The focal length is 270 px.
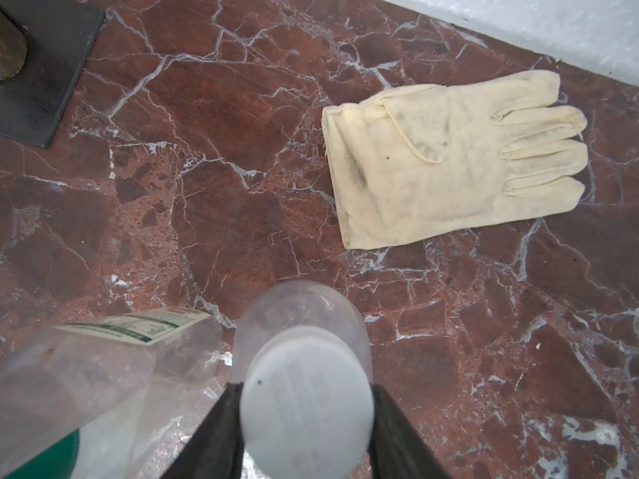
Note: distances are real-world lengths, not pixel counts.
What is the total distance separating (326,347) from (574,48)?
1.443 ft

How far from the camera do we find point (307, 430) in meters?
0.076

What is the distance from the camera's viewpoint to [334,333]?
0.292 ft

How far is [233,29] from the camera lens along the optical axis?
274mm

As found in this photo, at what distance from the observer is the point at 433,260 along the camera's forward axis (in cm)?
25.9

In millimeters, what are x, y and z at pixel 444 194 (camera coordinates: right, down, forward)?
(117, -40, 264)

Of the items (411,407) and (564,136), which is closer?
(411,407)

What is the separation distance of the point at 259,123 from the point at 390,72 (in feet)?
0.472

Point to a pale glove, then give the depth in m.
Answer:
[455,157], 0.269 m

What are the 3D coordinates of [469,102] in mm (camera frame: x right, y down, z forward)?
(147, -126, 277)

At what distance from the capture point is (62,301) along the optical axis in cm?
22.0

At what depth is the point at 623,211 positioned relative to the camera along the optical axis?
0.937ft

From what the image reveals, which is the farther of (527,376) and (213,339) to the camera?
(527,376)

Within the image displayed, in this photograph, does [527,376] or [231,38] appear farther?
[231,38]

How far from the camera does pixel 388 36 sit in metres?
0.290

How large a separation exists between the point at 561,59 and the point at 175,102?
1.390ft

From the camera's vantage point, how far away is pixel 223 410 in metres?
0.077

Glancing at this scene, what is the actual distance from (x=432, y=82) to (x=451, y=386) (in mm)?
274
